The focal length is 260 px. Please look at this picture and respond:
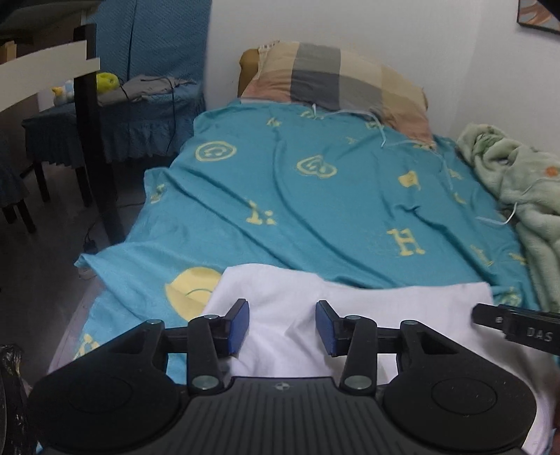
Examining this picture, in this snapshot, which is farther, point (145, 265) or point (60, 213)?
point (60, 213)

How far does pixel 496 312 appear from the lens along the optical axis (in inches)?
6.11

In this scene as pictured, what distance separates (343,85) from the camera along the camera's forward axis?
0.786 m

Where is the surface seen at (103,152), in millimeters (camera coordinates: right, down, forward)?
(-484, -249, 550)

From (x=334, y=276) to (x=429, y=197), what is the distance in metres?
0.327

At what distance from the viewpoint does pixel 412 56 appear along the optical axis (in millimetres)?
884

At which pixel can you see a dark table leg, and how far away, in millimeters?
(95, 140), 504 millimeters

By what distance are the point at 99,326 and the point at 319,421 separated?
0.747ft

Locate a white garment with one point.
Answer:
(368, 308)

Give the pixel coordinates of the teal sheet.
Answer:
(315, 203)

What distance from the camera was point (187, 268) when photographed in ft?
0.752

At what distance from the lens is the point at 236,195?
1.049ft

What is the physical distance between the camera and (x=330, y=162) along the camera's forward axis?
45.9 centimetres

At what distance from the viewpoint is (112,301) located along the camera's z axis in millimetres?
200

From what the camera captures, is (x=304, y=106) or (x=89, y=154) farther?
(x=304, y=106)

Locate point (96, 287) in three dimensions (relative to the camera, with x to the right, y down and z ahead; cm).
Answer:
(-56.1, 12.9, 63.4)

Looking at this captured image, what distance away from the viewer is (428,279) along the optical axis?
0.271 m

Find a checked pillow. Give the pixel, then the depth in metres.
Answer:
(336, 84), 0.783 metres

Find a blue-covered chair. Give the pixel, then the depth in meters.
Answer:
(116, 116), 0.659 meters

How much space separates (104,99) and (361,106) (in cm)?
88.2

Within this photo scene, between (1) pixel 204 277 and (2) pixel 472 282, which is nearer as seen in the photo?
(1) pixel 204 277

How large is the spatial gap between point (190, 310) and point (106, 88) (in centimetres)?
96.6
